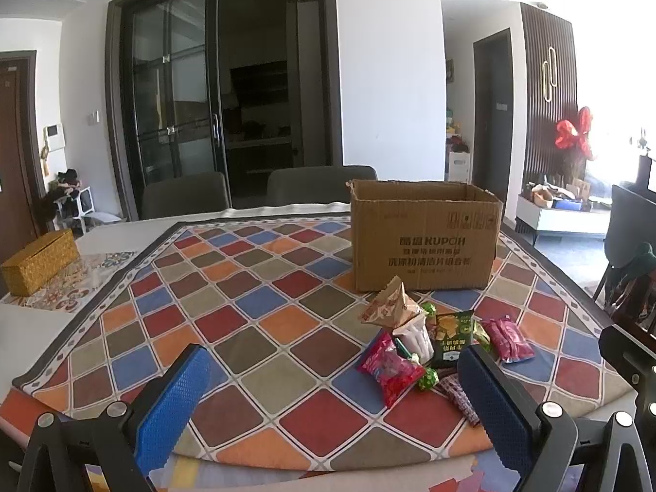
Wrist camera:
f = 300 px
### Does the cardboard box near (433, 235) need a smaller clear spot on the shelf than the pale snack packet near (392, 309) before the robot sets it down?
no

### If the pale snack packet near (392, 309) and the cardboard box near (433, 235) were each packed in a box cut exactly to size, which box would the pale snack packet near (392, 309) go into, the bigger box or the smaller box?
the smaller box

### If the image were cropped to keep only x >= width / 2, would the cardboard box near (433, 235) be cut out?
no

